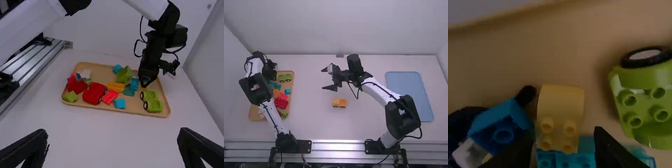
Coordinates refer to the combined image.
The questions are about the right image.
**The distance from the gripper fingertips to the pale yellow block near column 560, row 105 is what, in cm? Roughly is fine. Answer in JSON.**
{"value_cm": 2}

